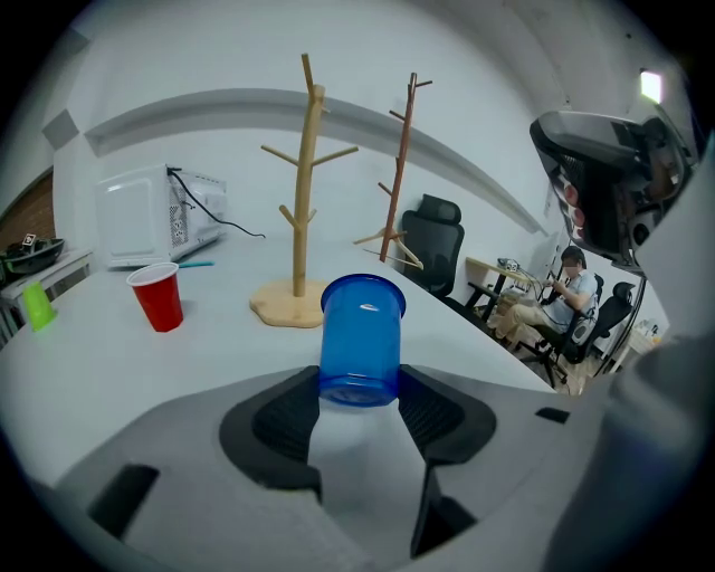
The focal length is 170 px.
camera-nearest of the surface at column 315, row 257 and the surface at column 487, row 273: the surface at column 315, row 257
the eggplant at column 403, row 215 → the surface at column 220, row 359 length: no eggplant in this image
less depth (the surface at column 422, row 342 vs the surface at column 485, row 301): the surface at column 422, row 342
